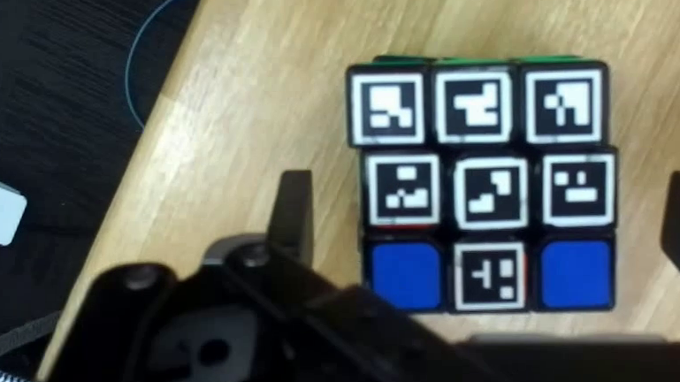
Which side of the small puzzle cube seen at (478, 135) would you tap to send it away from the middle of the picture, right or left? left
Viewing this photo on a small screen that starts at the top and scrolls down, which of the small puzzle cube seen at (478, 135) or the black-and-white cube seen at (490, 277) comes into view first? the small puzzle cube
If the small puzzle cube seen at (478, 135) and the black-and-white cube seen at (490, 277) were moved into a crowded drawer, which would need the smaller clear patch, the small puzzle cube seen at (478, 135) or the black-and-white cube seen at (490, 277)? the black-and-white cube
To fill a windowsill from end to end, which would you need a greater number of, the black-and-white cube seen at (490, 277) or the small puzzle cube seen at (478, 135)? the black-and-white cube
